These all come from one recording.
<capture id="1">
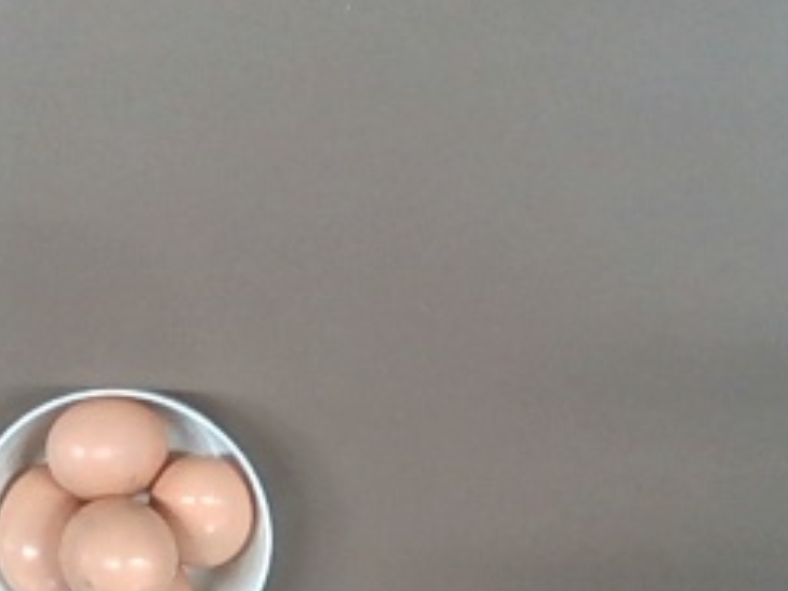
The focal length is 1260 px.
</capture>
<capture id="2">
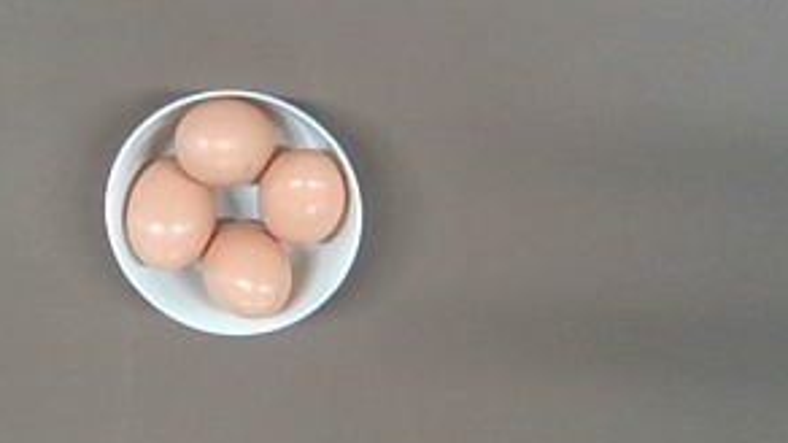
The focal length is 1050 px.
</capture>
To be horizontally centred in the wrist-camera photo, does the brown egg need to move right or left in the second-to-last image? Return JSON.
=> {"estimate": "right"}
